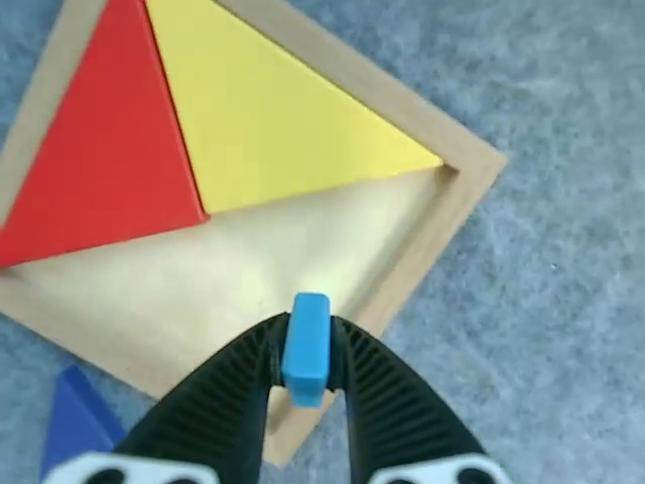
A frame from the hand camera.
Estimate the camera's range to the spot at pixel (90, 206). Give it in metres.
0.129
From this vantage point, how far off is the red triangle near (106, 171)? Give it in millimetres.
126
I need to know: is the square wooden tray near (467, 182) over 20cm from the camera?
no
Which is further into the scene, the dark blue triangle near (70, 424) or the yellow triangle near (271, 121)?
dark blue triangle
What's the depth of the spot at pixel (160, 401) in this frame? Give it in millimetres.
87
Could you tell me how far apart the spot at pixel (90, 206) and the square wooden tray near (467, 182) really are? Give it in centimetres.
10.6
